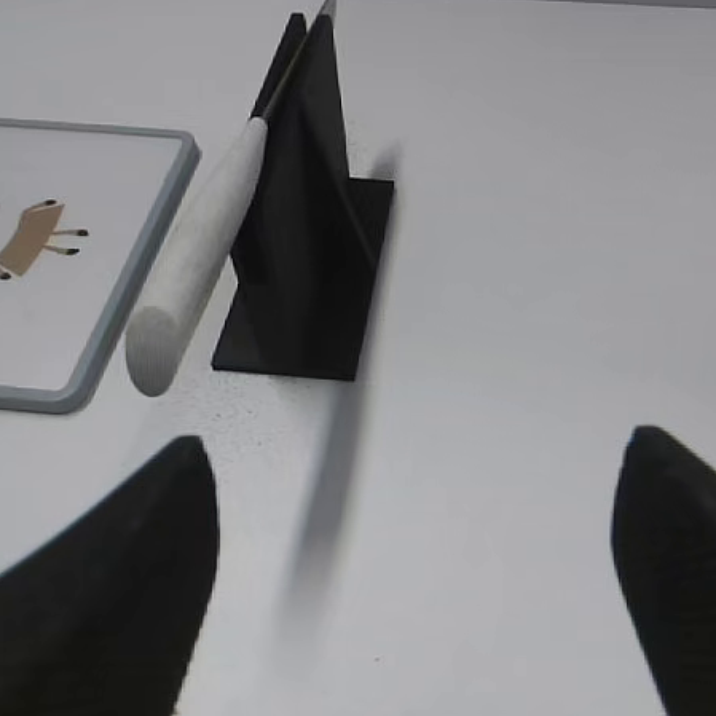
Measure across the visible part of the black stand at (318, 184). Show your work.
Real size ~ 17.7 cm
Endpoints: (286, 376), (337, 72)
Apparent size = sqrt((337 - 286)**2 + (376 - 72)**2) = 308 px
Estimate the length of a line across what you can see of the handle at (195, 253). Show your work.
Real size ~ 2.1 cm
Endpoints: (168, 241), (222, 265)
Apparent size = sqrt((222 - 168)**2 + (265 - 241)**2) = 59 px
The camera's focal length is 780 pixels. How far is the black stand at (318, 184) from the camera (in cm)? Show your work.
Depth = focal length * real size / apparent size = 780 * 17.7 / 308 = 44.8 cm
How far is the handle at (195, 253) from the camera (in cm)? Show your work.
Depth = focal length * real size / apparent size = 780 * 2.1 / 59 = 27.8 cm
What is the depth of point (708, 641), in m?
0.089
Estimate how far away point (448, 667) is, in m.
0.324
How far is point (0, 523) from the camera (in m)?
0.365
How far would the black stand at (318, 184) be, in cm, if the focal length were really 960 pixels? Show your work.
Depth = focal length * real size / apparent size = 960 * 17.7 / 308 = 55.2 cm
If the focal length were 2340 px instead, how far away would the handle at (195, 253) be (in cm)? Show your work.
Depth = focal length * real size / apparent size = 2340 * 2.1 / 59 = 83.3 cm
